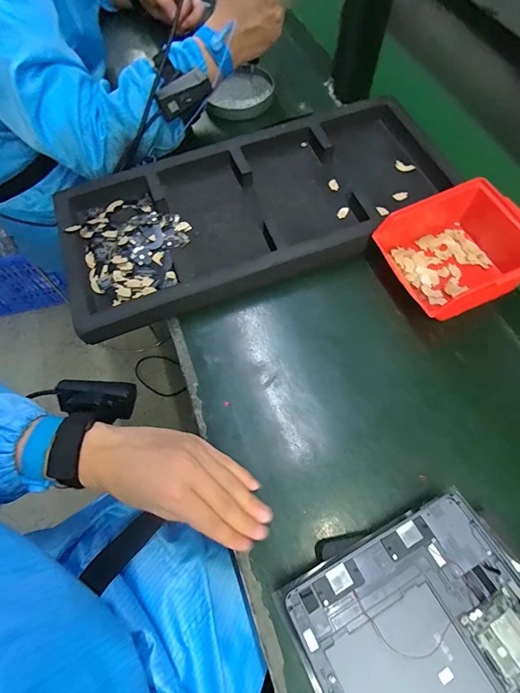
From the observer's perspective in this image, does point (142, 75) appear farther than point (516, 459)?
Yes

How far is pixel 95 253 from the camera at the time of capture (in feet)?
1.45

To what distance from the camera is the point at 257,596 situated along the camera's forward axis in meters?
0.30

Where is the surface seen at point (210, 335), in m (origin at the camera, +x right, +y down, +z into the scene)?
(-0.057, -0.013, 0.412)

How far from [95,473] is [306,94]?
0.62 m

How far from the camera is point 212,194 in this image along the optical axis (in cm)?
48.6

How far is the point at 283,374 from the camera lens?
15.20 inches

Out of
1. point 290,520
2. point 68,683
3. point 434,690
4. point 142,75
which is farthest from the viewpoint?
point 142,75

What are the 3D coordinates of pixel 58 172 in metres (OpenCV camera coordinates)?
(-0.369, -0.318, 0.655)

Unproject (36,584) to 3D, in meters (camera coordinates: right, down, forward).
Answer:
(-0.155, 0.165, 0.248)

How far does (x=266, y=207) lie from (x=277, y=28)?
0.25 metres

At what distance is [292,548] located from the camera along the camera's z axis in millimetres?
316

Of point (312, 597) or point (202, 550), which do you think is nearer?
point (312, 597)

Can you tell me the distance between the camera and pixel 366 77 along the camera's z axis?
52.0 cm

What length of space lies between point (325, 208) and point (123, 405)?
33.8 centimetres

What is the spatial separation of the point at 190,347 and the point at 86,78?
0.38 m

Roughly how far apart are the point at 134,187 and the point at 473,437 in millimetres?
506

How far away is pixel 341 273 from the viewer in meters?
0.42

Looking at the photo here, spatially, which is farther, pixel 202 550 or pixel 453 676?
pixel 202 550

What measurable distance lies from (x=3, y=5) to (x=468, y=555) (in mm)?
701

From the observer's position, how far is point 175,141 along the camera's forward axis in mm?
513

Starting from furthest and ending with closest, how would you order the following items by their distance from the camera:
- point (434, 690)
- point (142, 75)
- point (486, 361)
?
1. point (142, 75)
2. point (486, 361)
3. point (434, 690)

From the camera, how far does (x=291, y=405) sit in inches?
14.63
